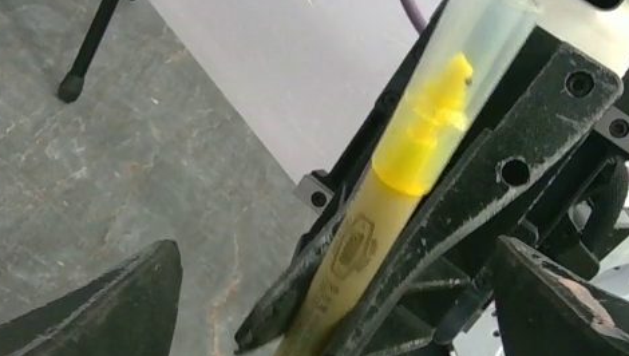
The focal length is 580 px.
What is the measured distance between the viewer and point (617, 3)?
0.177 m

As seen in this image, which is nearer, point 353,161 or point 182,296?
point 353,161

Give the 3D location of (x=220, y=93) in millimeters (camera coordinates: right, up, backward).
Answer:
(-125, 113, -781)

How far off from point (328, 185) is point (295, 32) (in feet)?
1.954

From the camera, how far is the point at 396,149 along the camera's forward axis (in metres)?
0.099

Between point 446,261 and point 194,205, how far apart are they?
17.51 inches

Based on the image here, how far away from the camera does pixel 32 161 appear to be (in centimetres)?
46.9

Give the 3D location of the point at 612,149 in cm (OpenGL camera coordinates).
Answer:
(9.4, 0.9, -17.7)

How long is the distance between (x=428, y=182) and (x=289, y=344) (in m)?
0.054

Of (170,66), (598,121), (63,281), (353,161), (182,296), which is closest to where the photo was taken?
(598,121)

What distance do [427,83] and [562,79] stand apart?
0.286 feet

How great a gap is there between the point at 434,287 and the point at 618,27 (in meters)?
0.102

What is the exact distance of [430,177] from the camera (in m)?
0.102

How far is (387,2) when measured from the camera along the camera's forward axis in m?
0.730

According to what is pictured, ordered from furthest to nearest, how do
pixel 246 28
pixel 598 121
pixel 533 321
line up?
pixel 246 28 → pixel 598 121 → pixel 533 321

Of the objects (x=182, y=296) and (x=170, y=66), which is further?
(x=170, y=66)

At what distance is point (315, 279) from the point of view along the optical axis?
12.8 cm

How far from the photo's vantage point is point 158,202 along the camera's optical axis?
554 mm

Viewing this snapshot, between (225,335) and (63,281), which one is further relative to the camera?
(225,335)

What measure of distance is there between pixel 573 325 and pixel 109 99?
56.7 centimetres

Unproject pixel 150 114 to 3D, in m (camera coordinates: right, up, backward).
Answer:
(-0.176, 0.068, -0.631)

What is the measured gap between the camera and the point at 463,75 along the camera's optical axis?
8.9cm

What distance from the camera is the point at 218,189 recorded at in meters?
0.643
